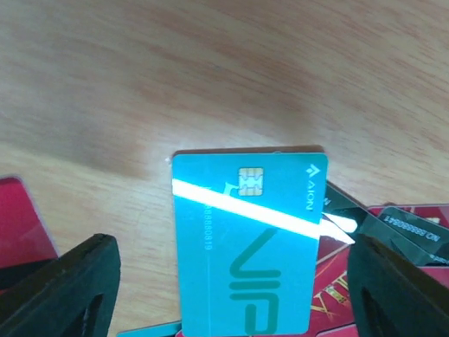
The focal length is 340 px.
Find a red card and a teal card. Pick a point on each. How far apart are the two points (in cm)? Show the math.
Red card: pixel (2, 232), depth ~ 12.3 cm
Teal card: pixel (247, 210), depth ~ 12.4 cm
Difference across the image ~ 9.1 cm
Depth difference = 12.4 - 12.3 = 0.1 cm
Straight-line distance = sqrt(difference across the image**2 + depth difference**2) = sqrt(9.1**2 + 0.1**2) = 9.1 cm
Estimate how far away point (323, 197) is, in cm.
12.5
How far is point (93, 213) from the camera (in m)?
0.123
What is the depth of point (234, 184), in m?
0.120
